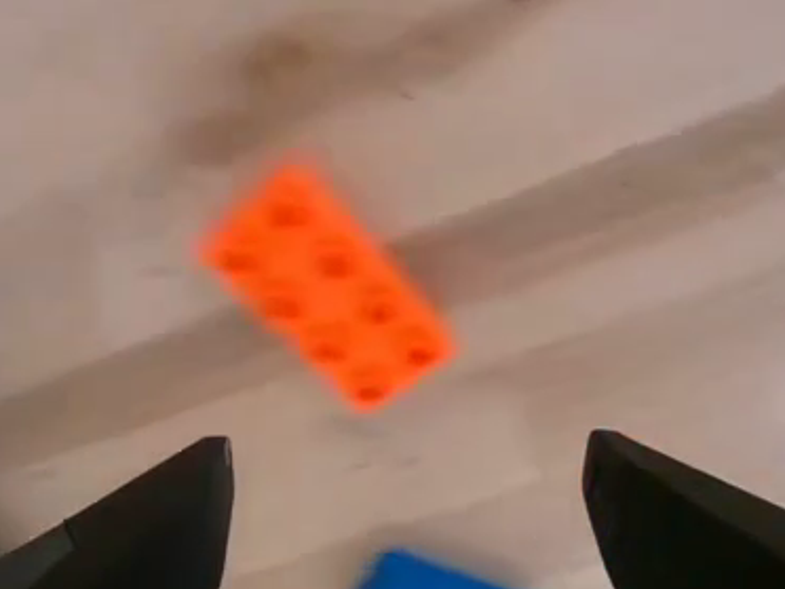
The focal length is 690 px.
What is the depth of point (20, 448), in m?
0.218
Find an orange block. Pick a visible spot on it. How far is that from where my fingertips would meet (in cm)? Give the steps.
Where the fingertips would meet: pixel (402, 468), depth ≈ 11.0 cm
Orange block: pixel (328, 286), depth ≈ 17.3 cm
Ahead = object depth - fingertip depth = 17.3 - 11.0 = 6.3 cm
Right of the fingertips ≈ -1.3 cm
Down from the fingertips ≈ -3.5 cm
Straight-line distance = sqrt(ahead^2 + right^2 + down^2) = sqrt(6.3^2 + (-1.3)^2 + (-3.5)^2) = 7.3 cm
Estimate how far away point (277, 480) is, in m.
0.230
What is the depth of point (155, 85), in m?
0.166
